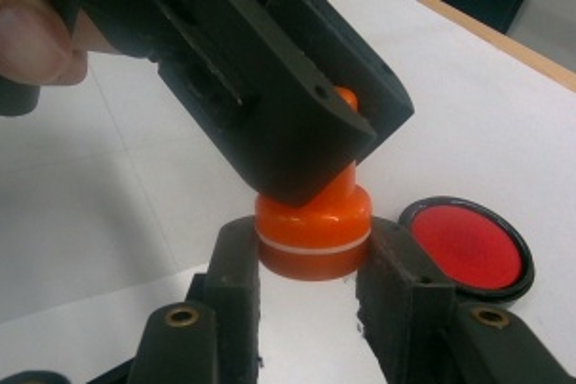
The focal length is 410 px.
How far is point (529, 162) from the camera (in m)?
0.284
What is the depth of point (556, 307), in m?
0.202
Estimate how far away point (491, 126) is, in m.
0.311
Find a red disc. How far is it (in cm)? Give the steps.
Location: (464, 242)
Edges: (431, 207), (509, 285)
Size in pixels = √((509 − 431)² + (285 − 207)²) = 110 px
Real size ≈ 5.5 cm
Distance from the camera = focal length × real size ÷ size in pixels = 410 × 5.5 ÷ 110 = 20.5 cm
